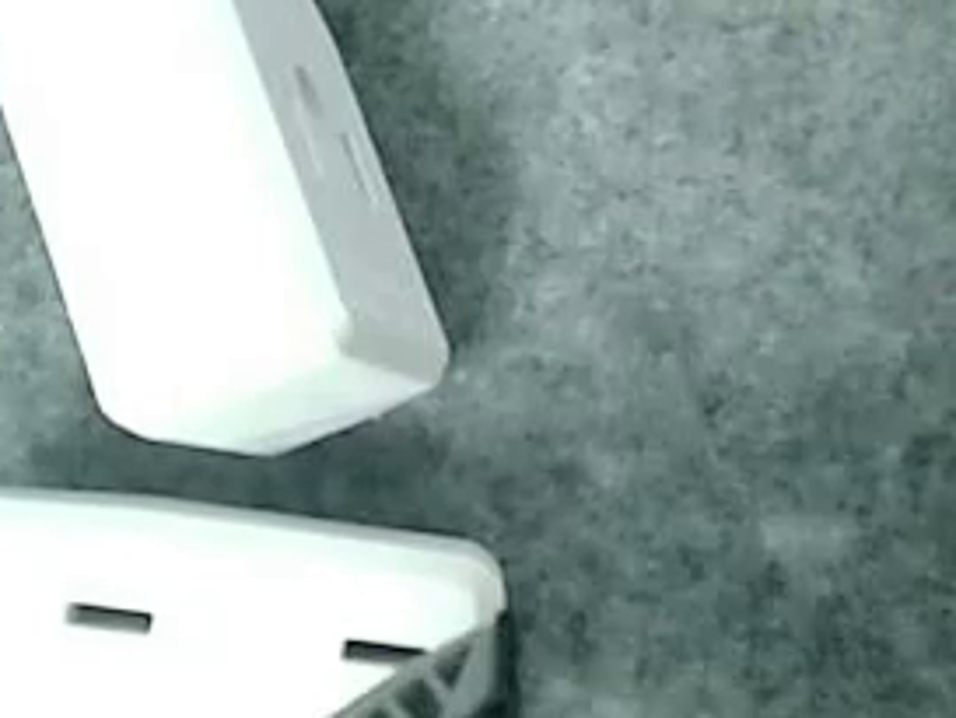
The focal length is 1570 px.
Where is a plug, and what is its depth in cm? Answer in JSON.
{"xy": [243, 288], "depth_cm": 11.9}
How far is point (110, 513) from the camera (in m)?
0.129
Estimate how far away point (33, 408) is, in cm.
15.1
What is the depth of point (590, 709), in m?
0.149
